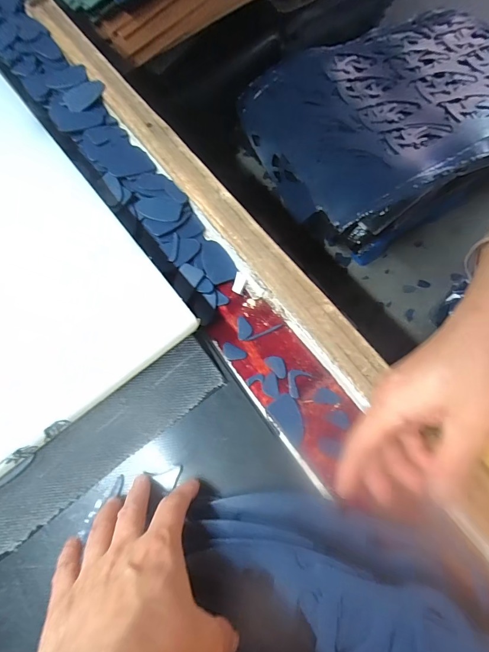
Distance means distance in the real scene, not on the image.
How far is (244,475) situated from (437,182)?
3.752 feet

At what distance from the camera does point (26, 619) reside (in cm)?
25.0

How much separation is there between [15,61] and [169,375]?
16.53 inches

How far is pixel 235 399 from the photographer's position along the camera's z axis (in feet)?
0.95

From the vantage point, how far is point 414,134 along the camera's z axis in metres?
1.14

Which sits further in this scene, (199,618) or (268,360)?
(268,360)

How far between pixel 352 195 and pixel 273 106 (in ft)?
1.61

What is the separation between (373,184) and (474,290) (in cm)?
97.1

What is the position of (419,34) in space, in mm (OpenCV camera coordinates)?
(688, -1149, 1380)

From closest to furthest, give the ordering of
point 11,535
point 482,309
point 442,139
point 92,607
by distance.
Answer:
point 92,607 < point 482,309 < point 11,535 < point 442,139

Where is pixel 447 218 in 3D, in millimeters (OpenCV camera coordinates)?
(829, -439, 1435)

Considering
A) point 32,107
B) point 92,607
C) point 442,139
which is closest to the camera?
point 92,607

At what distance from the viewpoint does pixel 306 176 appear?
1152mm

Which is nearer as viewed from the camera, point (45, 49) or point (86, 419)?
point (86, 419)

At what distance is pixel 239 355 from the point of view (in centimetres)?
30.7

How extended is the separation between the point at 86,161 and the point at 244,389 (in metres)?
0.28

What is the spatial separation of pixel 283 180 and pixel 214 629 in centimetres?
127.3

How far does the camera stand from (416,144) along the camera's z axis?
44.38 inches

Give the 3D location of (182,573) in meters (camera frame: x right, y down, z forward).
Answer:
(-0.032, 0.126, 0.179)

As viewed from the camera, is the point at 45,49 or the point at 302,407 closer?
the point at 302,407

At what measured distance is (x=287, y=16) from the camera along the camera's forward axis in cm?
132.4

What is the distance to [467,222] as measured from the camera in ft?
4.79

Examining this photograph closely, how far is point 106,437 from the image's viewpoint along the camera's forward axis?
278 mm
